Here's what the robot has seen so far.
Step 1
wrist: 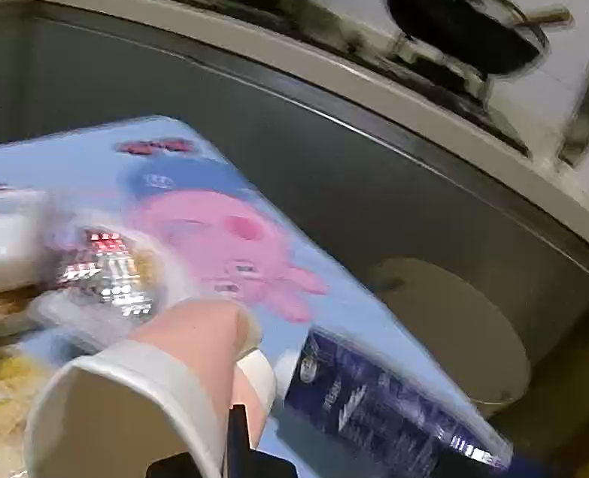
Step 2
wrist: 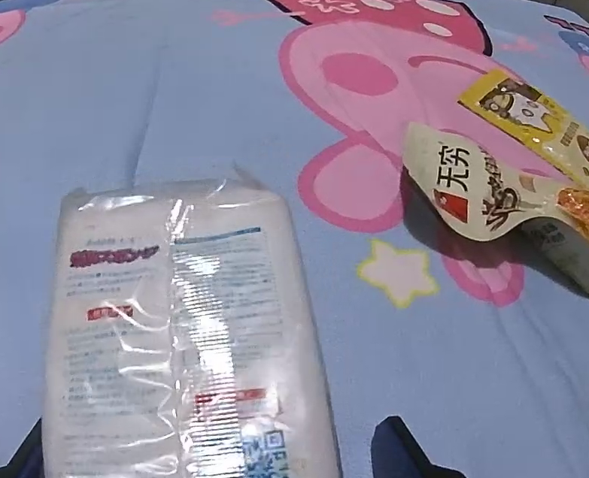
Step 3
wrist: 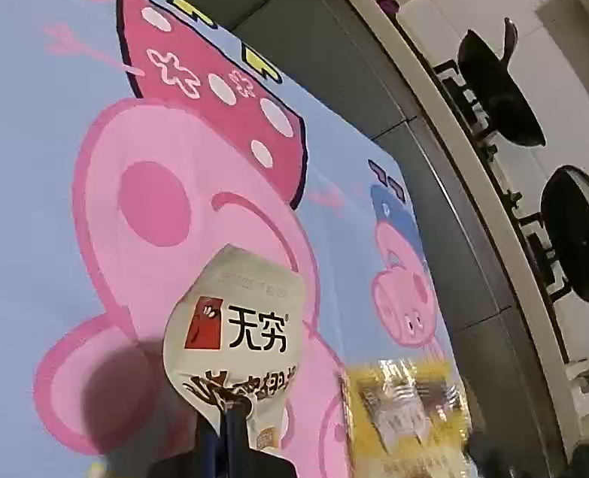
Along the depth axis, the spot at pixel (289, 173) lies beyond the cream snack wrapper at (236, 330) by 8.7 inches.
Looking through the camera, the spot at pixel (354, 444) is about 10.0 inches away.
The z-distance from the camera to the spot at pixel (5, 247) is 5.4 inches.
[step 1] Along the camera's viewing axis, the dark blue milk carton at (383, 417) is 8.2 inches out.
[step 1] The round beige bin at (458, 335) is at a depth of 21.9 inches.
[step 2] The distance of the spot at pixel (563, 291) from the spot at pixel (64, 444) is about 7.1 inches.
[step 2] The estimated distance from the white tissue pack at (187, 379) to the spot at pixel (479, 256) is 4.9 inches.
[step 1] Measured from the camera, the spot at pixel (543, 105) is 39.7 inches away.
